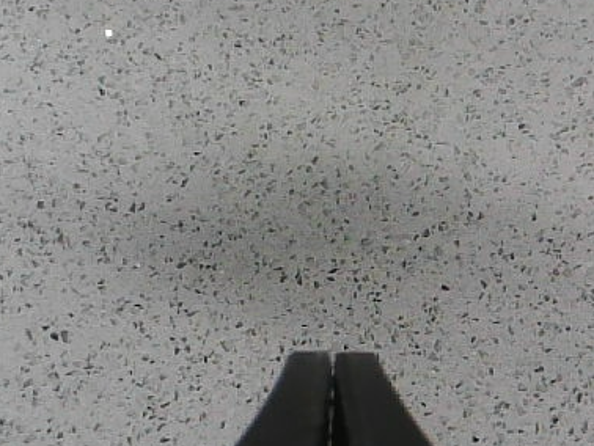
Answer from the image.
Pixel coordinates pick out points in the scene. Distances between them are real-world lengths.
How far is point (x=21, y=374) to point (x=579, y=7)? about 0.246 m
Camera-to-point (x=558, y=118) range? about 0.286 m
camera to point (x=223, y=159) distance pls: about 0.287 m
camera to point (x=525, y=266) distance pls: about 0.270 m
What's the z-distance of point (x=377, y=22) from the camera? about 0.301 m
